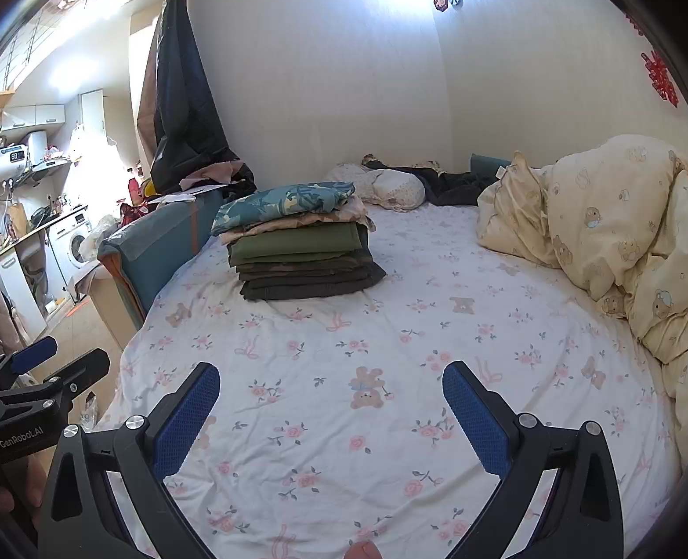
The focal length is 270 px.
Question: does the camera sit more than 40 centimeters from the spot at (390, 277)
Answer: Yes

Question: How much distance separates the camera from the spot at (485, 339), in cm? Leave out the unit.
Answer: 40.2

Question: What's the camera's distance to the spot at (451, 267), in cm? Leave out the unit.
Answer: 63.5

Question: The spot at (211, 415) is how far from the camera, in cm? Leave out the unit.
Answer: 31.3

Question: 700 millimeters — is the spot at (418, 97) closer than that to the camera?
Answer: No

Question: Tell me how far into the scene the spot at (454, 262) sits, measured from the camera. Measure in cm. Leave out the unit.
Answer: 65.4

